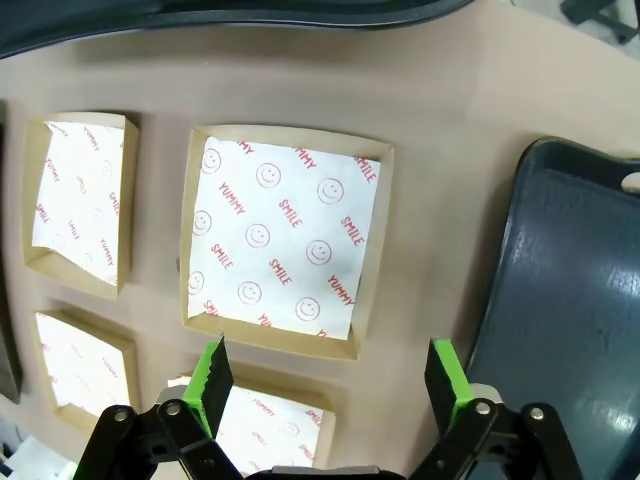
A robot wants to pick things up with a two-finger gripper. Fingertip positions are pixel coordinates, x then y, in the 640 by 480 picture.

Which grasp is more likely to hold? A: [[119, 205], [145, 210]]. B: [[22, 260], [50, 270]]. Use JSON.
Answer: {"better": "A", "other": "finger_hits_object"}

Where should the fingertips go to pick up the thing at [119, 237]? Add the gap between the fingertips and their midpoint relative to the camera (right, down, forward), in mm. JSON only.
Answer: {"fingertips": [[118, 176], [152, 166]], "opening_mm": 36, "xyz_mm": [-147, -61, 255]}

